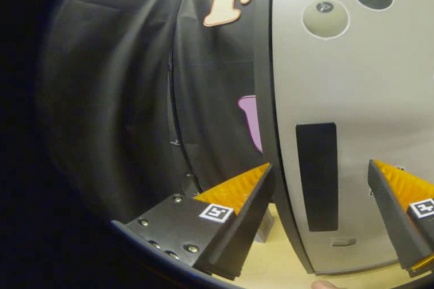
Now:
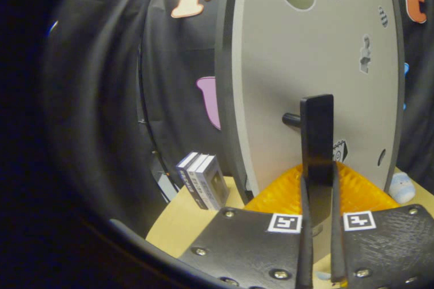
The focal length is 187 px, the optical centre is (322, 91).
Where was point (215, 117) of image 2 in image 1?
[258, 141]
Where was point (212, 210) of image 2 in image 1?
[254, 247]
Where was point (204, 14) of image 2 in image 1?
[242, 21]
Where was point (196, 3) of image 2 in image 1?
[232, 8]
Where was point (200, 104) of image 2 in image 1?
[243, 127]
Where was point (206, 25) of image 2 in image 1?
[244, 34]
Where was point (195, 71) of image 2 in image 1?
[236, 87]
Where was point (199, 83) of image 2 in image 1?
[241, 102]
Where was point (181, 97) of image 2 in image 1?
[220, 118]
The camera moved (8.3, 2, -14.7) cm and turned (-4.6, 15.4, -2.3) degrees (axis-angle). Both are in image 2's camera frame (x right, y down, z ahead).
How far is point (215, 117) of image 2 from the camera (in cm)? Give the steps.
Match in image 1: (258, 141)
Lens distortion: too large to triangulate
Estimated depth: about 68.8 cm
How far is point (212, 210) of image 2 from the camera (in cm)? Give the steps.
Match in image 1: (254, 247)
Lens distortion: too large to triangulate
Estimated depth: about 47.3 cm
